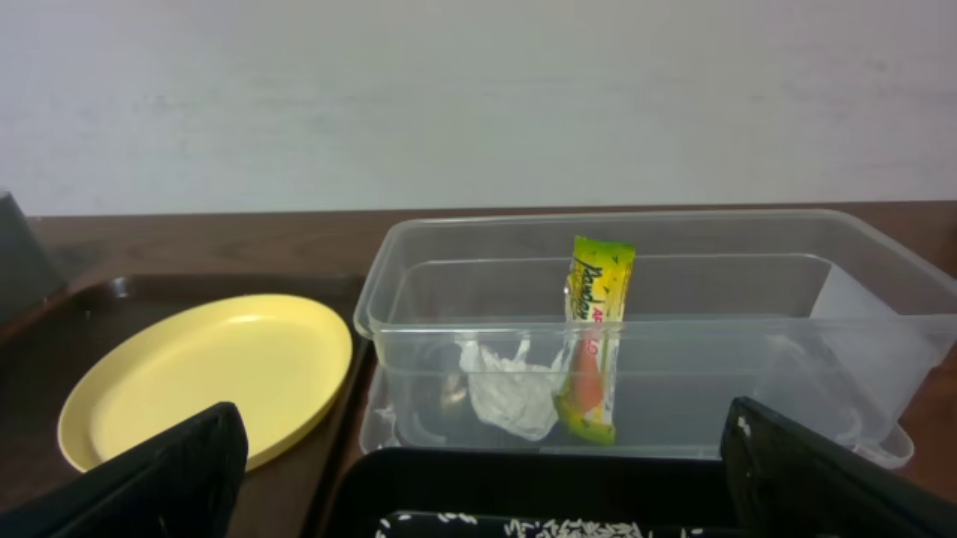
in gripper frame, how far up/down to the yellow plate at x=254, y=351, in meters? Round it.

Down 0.15m

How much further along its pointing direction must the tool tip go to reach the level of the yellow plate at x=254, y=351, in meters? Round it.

Roughly 0.25m

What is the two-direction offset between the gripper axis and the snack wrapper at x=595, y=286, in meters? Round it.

Right 0.08m, down 0.07m

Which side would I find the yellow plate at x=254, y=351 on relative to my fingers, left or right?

Left

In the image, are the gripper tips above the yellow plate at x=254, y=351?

No

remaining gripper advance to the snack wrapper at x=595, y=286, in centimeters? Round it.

Roughly 22cm

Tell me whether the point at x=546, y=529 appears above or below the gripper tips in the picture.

Below

